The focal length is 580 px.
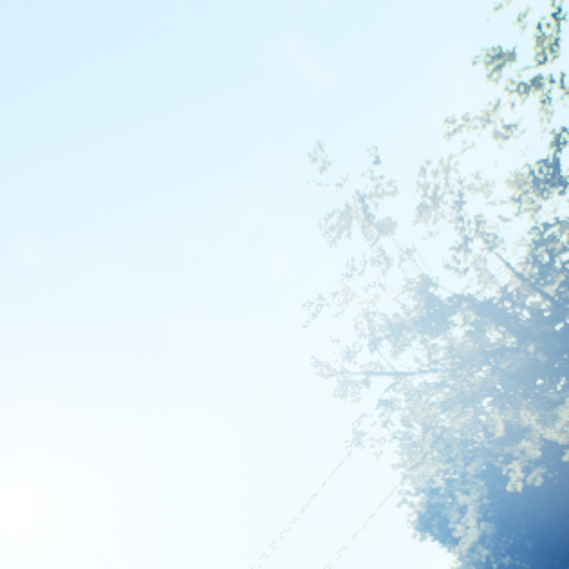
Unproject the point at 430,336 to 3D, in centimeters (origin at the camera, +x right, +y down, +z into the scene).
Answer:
(499, 203, 2017)

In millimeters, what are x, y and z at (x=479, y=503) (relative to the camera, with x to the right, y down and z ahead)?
(12492, 14234, 35560)

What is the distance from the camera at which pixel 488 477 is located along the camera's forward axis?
125 feet

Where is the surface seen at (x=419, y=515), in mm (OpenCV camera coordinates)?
(11095, 19204, 45052)

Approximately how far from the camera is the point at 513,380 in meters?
18.9

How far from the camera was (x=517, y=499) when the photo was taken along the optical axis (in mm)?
36354

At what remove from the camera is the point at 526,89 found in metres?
17.9

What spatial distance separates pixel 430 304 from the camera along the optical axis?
60.0ft

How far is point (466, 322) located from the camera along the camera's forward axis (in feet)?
67.0

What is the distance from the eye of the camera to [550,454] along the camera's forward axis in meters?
43.9

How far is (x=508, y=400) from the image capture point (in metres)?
18.4

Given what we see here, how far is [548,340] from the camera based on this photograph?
16275 mm
